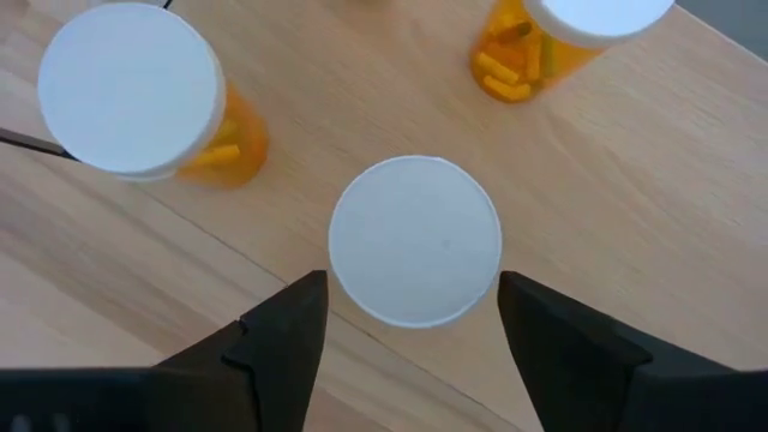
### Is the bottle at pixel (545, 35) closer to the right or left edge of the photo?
Right.

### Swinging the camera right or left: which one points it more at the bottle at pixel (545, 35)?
Right.

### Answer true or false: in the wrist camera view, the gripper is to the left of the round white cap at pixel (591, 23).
True.

